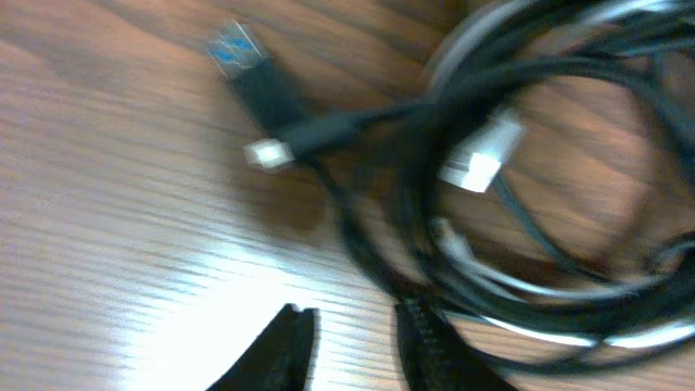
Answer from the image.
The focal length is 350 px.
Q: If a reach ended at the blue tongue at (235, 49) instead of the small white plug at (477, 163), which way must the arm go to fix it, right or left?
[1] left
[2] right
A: 2
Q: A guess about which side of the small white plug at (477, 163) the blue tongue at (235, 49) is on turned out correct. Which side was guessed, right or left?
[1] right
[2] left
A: 2
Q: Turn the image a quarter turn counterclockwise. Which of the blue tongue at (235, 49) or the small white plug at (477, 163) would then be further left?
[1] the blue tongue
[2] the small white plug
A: 1
